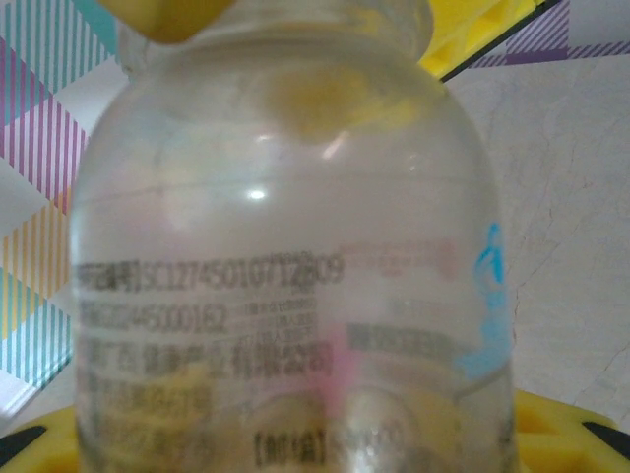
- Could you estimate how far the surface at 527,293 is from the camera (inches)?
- It's roughly 12.9 inches from the lens.
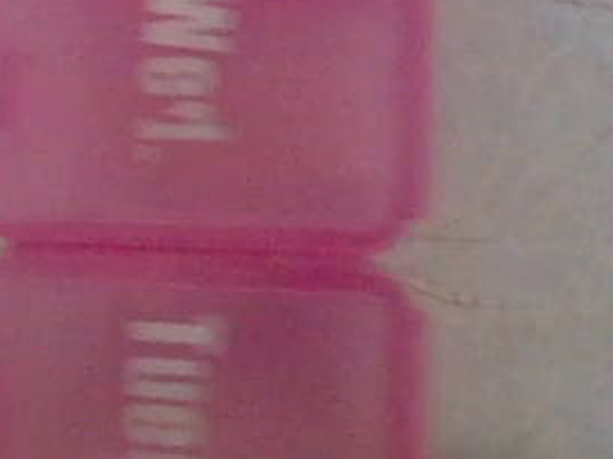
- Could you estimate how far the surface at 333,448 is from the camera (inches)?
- It's roughly 3.0 inches from the lens.
